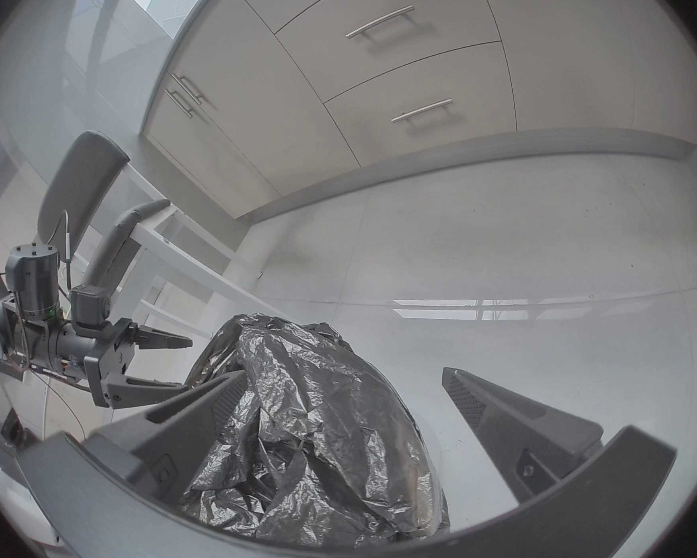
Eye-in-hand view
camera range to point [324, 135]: 52.4 centimeters
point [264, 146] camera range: 59.0 centimeters
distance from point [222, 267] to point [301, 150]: 73.4 centimeters
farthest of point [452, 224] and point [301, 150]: point [301, 150]
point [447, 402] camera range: 29.6 centimeters
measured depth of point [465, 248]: 41.5 centimeters
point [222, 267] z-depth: 97.0 centimeters
